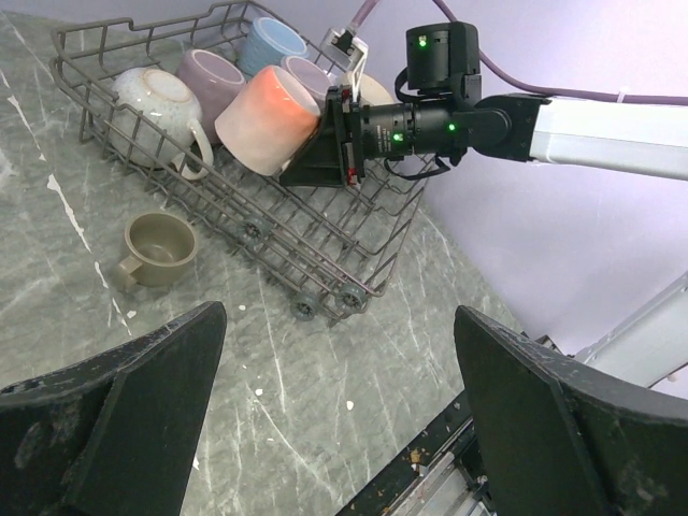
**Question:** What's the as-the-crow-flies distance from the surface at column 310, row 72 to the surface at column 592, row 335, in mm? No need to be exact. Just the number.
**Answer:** 655

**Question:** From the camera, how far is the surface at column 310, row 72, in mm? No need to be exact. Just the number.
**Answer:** 662

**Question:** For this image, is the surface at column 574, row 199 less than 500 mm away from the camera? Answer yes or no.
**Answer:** no

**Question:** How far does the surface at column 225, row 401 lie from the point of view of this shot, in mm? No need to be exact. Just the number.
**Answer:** 392

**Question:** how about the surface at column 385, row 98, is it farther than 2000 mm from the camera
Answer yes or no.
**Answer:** no

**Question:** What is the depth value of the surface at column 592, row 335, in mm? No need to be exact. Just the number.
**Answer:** 731

